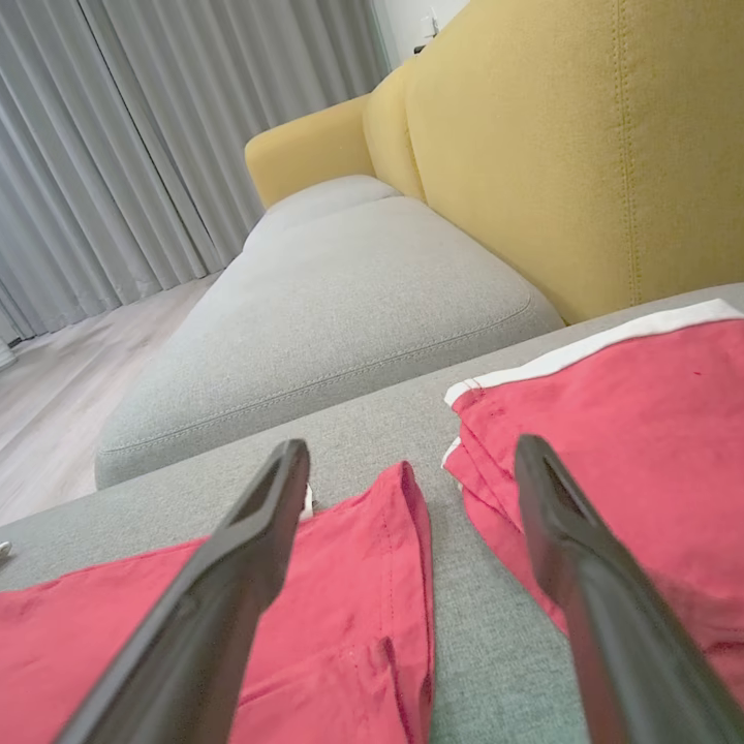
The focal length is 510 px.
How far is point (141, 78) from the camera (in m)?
2.940
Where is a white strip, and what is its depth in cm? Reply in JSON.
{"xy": [714, 311], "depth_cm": 24.1}
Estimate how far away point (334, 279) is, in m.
0.712
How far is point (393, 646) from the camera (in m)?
0.163
